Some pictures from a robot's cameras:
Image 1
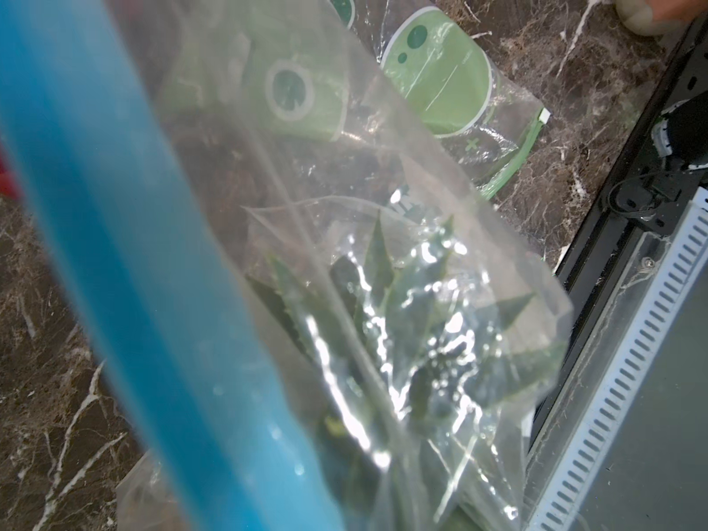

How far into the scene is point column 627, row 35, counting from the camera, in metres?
0.321 metres

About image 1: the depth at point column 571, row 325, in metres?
0.296 metres

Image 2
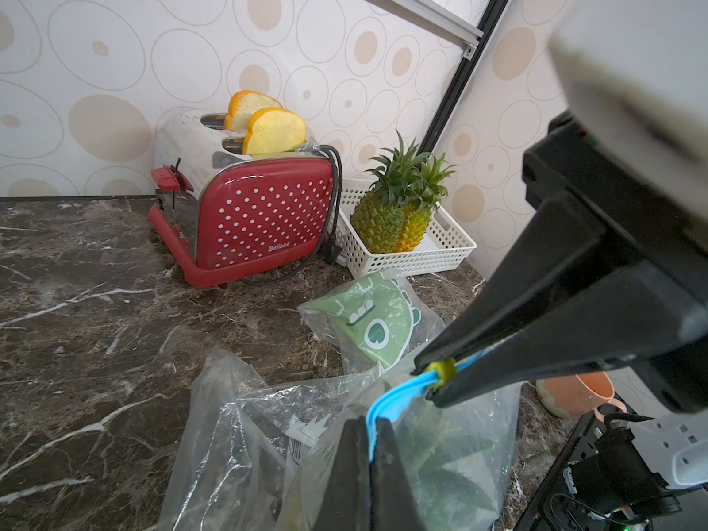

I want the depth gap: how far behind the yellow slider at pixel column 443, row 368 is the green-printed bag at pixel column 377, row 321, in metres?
0.358 metres

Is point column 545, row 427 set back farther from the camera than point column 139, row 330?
Yes

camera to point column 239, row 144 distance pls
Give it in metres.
0.433 metres

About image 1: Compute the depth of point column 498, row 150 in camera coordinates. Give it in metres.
0.301 metres

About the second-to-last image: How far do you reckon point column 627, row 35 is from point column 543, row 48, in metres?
0.099 metres

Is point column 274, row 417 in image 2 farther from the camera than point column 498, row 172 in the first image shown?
Yes

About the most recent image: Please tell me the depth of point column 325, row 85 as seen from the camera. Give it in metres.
0.652 metres

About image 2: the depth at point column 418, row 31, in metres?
0.679 metres

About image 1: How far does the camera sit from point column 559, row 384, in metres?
0.296 metres

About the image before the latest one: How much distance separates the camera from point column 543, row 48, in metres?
0.321 metres

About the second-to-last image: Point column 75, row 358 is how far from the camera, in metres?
0.303 metres

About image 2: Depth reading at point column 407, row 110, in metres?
0.820 metres

